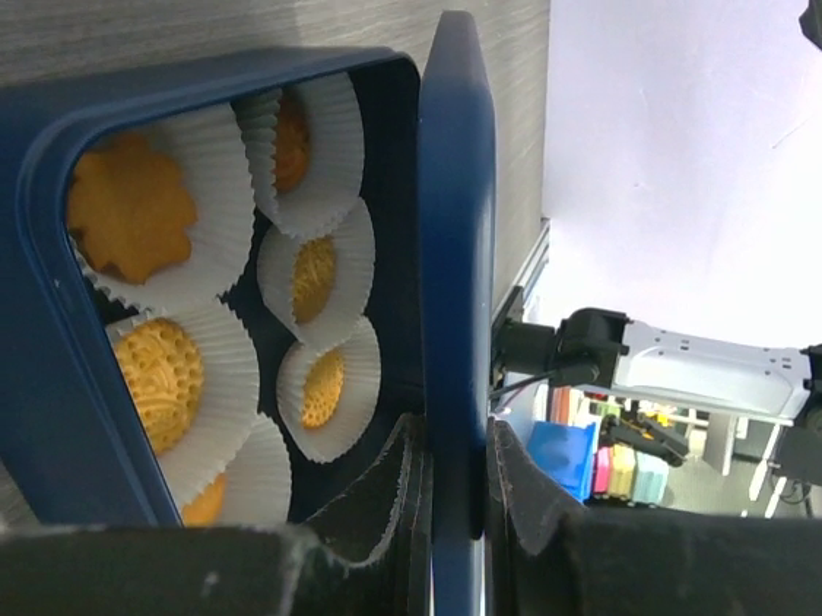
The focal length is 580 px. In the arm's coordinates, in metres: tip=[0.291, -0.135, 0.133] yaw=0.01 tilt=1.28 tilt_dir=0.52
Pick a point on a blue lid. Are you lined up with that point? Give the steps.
Blue lid: pixel (456, 110)
Where the gripper would land if lowered straight down: (113, 364)
Error right in the image ≈ -0.032 m (measured parallel to the ground, though from here the point appears right of the landing spot)
Error up in the image ≈ 0.074 m
Image right, in the arm's axes = (cos(yaw), sin(yaw)) = (cos(0.01), sin(0.01)) = (1.000, 0.010)
Image up, in the arm's axes = (-sin(yaw), cos(yaw)) = (-0.010, 1.000)
Move = error right × image right + error up × image up = -0.032 × (1.000, 0.010) + 0.074 × (-0.010, 1.000) = (-0.033, 0.074) m
Target = tip + move = (0.291, -0.135) + (-0.033, 0.074) = (0.258, -0.061) m
Length of the move = √((-0.033)² + 0.074²) = 0.081 m
Lined up (within 0.02 m)? 0.081 ≥ 0.02, so no
